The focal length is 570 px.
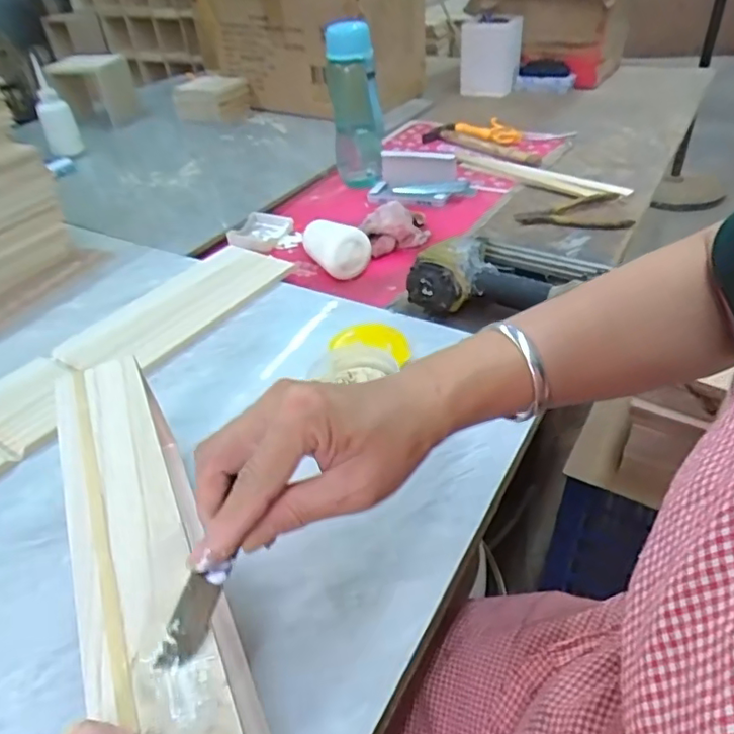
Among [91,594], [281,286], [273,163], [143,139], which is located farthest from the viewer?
[143,139]

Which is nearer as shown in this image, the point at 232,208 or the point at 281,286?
the point at 281,286

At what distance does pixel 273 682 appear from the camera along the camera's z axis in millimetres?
339

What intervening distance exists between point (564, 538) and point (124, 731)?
0.841 metres

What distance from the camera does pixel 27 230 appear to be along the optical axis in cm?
73.0

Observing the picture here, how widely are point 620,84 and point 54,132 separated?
1250 millimetres

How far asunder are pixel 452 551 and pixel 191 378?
1.025ft

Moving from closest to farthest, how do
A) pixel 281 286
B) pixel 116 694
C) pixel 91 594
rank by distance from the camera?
pixel 116 694 < pixel 91 594 < pixel 281 286

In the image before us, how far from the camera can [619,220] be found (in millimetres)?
784

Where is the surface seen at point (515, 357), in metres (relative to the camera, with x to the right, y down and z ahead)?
(0.084, -0.005, 0.326)

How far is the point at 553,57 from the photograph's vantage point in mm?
1326

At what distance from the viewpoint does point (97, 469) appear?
0.343 meters

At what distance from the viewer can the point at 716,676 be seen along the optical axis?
0.150 meters

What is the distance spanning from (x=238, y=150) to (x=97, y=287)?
1.761 ft

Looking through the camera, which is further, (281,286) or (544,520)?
(544,520)

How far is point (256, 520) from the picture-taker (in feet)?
0.869

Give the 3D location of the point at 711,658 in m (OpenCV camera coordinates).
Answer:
(0.093, 0.079, 0.156)

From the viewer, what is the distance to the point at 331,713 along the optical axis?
326 millimetres

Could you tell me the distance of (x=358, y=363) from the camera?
0.502m

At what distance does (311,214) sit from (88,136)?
598 mm

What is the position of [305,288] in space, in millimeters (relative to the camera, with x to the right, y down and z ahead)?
(-73, -94, 687)

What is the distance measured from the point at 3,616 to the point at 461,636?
0.335m

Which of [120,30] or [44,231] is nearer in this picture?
[44,231]
